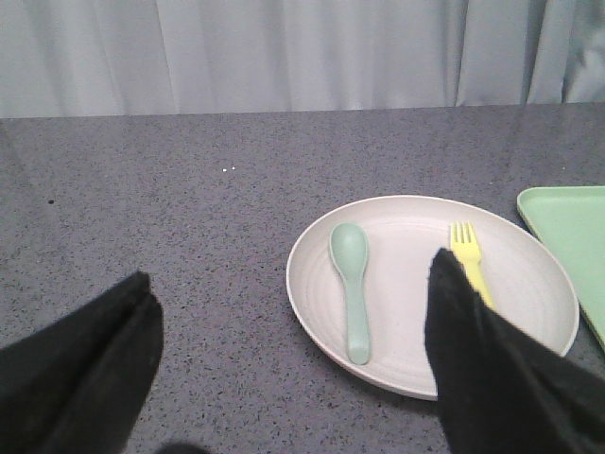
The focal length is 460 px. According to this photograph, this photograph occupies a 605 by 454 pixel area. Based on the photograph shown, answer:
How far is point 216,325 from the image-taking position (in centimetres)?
37.6

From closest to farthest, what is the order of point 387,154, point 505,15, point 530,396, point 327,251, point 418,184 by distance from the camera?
point 530,396 < point 327,251 < point 418,184 < point 387,154 < point 505,15

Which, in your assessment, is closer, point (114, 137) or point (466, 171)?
point (466, 171)

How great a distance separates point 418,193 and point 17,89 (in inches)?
24.56

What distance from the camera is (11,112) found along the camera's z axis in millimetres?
743

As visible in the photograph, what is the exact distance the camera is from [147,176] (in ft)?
1.907

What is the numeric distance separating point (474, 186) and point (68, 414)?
51.8 cm

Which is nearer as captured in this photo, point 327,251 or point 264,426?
point 264,426

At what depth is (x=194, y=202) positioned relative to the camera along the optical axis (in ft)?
1.728

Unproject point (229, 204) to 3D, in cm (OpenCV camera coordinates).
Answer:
(-8.4, -0.1, 52.2)

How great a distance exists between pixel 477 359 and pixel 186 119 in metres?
0.693

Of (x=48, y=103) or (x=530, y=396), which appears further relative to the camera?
(x=48, y=103)

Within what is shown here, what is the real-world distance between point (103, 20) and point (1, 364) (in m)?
0.691

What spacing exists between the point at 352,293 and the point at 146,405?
0.561 feet

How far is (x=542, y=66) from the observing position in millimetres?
691

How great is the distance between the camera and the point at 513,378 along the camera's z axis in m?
0.075

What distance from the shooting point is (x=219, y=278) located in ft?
1.386

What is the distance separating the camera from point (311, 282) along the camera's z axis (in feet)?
1.313

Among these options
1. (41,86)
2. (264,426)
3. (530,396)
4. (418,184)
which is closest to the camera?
(530,396)

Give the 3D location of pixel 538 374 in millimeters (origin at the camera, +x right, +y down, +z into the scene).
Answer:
(36, 26, 72)

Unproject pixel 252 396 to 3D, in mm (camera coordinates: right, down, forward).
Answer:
(-35, 132, 323)

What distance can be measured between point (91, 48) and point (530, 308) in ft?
2.146

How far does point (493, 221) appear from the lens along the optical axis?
1.424 ft
